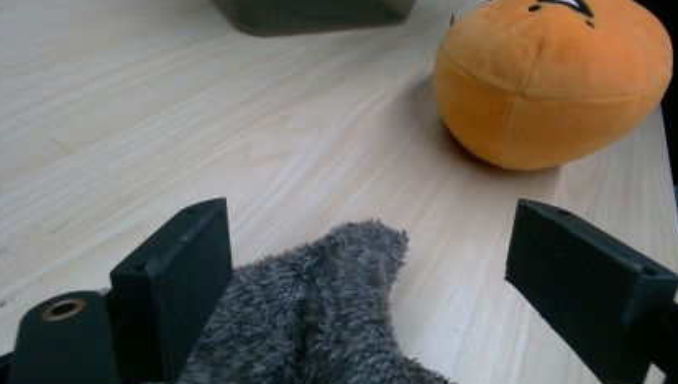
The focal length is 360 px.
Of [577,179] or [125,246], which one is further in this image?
[577,179]

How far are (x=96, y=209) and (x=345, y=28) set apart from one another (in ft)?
0.898

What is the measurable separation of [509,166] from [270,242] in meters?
0.153

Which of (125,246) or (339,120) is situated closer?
(125,246)

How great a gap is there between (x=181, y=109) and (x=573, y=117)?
0.224m

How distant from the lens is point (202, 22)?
0.308 metres

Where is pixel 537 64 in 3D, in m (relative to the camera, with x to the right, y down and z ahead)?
(0.096, -0.062, 0.172)

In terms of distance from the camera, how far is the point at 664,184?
26.8 centimetres

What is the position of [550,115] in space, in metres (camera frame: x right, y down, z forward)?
(0.107, -0.039, 0.179)

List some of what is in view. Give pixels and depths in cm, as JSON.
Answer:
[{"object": "grey cloth", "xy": [335, 324], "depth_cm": 10.8}]

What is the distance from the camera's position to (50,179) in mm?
174

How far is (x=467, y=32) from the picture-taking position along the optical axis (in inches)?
7.82

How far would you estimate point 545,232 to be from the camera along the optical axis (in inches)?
3.31

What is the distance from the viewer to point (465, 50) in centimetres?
19.6

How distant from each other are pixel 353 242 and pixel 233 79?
0.175 metres

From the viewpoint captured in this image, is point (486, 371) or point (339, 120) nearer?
point (486, 371)

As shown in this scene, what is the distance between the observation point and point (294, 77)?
0.275 meters

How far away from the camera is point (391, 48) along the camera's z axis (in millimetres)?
338
